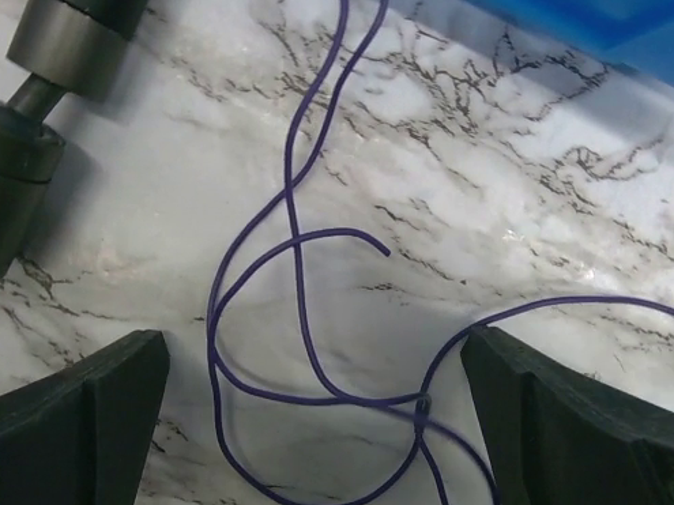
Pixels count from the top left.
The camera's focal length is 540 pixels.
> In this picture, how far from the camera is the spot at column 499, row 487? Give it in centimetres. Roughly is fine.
About 12 centimetres
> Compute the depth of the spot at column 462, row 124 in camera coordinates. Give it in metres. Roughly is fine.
About 0.15 metres
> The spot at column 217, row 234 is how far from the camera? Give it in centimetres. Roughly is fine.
About 15 centimetres
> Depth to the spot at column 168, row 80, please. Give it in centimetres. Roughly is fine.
About 15 centimetres
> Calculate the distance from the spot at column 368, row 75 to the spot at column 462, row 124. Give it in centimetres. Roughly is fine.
About 3 centimetres
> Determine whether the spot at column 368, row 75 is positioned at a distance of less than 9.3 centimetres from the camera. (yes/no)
No
